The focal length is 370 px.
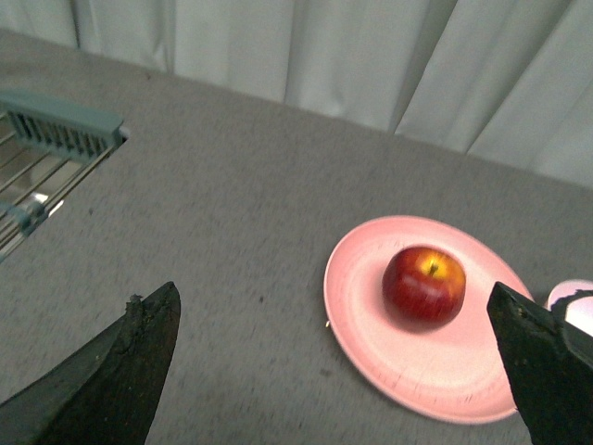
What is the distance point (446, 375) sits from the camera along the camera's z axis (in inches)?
13.55

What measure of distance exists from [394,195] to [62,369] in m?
0.497

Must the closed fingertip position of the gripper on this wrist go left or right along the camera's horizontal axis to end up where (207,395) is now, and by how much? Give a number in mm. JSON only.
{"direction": "left", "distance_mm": 85}

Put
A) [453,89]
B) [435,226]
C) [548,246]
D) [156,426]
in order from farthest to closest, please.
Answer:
[453,89] → [548,246] → [435,226] → [156,426]

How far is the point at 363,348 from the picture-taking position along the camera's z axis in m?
0.349

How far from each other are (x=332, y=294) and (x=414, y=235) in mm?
143

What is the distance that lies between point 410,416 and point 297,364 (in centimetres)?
10.6

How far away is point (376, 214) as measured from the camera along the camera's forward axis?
490mm

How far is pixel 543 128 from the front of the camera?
55.7 centimetres

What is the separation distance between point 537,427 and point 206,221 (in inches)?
15.60

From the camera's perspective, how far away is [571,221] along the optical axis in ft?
1.797

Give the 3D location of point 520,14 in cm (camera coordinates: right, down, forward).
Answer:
(29.0, -27.6, 47.4)

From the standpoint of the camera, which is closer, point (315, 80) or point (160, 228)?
point (160, 228)

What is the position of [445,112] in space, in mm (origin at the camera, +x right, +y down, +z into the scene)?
(238, -184, 586)

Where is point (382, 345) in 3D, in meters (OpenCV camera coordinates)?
(0.083, 0.113, 0.356)

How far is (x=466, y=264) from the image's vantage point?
435 mm

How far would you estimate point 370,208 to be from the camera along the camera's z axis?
497 mm

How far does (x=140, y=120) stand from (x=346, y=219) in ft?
1.147

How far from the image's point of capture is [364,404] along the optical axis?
0.320 meters

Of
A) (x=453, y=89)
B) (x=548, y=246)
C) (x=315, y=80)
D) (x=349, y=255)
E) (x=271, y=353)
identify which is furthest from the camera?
(x=315, y=80)

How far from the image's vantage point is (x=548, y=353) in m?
0.078

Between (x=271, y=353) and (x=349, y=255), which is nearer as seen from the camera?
(x=271, y=353)

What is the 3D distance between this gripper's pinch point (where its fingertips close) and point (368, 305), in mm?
296

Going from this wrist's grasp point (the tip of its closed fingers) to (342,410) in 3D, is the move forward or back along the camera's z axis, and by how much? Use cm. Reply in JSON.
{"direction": "forward", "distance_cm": 21.2}

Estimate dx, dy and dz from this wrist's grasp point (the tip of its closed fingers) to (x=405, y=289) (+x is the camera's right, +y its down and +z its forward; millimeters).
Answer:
(87, 37, 228)

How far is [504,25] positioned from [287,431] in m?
0.550

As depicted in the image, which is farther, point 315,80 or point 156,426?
point 315,80
